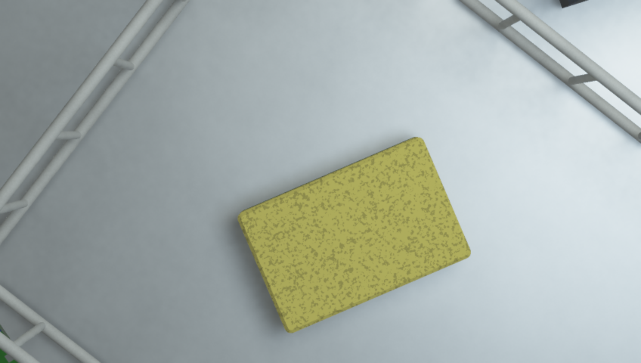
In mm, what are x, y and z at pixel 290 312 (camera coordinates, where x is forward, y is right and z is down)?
(820, -17, 73)

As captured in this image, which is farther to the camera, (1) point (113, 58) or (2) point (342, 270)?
(2) point (342, 270)

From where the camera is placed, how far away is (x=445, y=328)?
0.845 metres

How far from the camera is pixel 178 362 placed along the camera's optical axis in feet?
2.775

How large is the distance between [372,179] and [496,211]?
78 mm

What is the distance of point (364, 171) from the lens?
0.817m

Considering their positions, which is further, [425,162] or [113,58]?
[425,162]

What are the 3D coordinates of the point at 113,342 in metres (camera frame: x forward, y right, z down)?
(0.845, -0.118, 0.092)

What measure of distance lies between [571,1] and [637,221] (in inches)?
5.30

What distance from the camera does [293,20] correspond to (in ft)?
2.752

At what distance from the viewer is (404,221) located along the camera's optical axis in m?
0.818

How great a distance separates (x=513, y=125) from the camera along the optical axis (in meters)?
0.841

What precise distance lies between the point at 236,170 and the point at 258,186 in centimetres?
1.5

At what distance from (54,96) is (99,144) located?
38 millimetres

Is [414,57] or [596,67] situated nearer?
[596,67]

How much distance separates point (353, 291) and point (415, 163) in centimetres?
7.9

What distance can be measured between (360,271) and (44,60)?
0.706ft

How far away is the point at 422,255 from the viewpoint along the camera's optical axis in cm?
81.9

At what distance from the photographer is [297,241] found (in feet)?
2.686

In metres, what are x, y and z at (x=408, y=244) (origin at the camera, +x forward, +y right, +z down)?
(0.819, 0.049, 0.035)

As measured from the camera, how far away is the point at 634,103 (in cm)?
74.6
